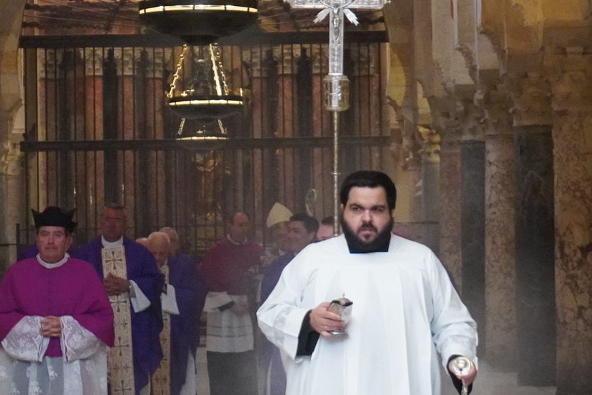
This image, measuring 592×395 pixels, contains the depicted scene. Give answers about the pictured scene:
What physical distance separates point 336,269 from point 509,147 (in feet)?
32.0

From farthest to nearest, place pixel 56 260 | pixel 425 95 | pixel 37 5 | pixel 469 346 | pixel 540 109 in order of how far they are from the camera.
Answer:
pixel 37 5 → pixel 425 95 → pixel 540 109 → pixel 56 260 → pixel 469 346

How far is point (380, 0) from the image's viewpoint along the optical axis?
8.18m

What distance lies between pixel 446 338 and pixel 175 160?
18.2 metres

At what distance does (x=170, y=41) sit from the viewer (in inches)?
856

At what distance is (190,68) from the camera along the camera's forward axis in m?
21.5

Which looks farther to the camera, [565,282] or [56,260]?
[565,282]

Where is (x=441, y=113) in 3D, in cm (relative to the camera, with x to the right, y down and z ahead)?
(147, -84, 1733)

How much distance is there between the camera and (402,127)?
21.4 metres

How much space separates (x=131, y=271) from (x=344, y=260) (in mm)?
4594

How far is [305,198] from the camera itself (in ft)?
70.5

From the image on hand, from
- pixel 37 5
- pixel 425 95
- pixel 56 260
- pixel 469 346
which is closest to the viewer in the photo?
pixel 469 346

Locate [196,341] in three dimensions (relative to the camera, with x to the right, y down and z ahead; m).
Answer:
(-0.64, 0.94, 11.06)

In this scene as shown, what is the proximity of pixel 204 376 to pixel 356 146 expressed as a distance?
6815 millimetres

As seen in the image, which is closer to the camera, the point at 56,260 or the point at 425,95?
the point at 56,260

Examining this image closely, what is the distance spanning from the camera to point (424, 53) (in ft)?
60.9

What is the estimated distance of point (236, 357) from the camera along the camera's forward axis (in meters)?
12.2

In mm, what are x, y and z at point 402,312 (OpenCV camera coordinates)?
(315, 342, 5084)

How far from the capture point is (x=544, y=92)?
12.9 metres

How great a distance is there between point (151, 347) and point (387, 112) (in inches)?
532

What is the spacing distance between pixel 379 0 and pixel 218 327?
13.9 ft

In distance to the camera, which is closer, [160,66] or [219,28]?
[219,28]

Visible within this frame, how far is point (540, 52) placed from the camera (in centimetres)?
1234
